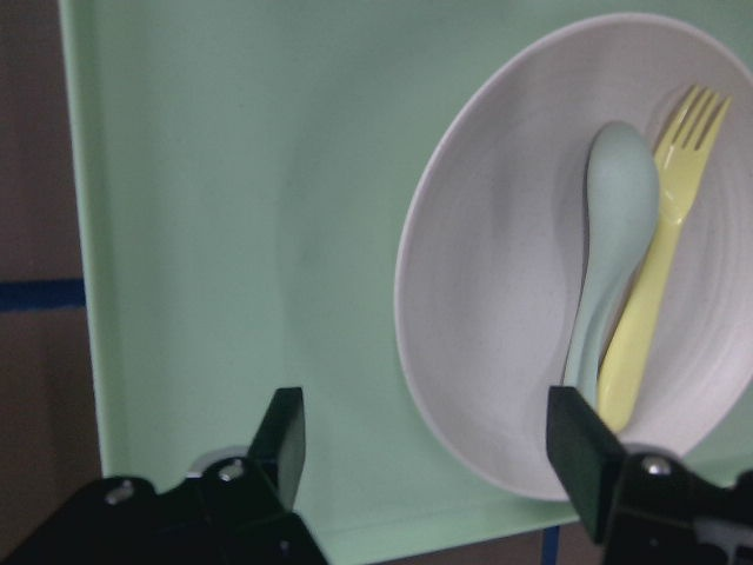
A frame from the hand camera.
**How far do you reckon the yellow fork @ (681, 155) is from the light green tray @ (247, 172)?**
The distance is about 184mm.

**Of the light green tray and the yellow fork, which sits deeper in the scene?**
Looks like the yellow fork.

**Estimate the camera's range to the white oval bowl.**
It's about 228mm away.

